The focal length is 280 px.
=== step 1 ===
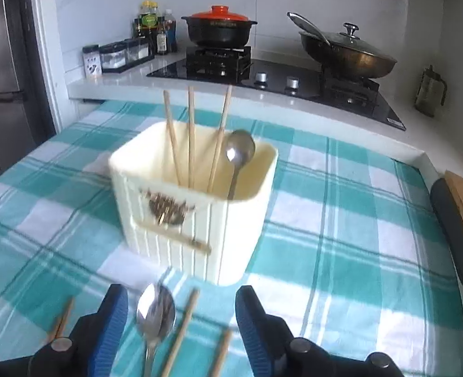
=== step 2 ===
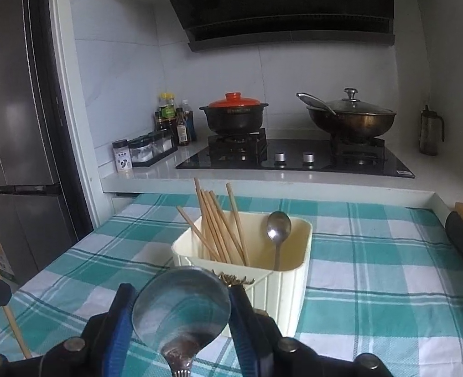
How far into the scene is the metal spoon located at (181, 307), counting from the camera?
10.0 centimetres
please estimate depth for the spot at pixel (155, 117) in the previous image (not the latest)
66.1 centimetres
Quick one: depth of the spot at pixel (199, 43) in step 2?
112.0 centimetres
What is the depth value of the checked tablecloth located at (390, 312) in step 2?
34.7 centimetres
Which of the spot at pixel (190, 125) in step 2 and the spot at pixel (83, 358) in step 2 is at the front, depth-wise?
the spot at pixel (83, 358) in step 2
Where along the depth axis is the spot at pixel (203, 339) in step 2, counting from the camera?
9.8 centimetres
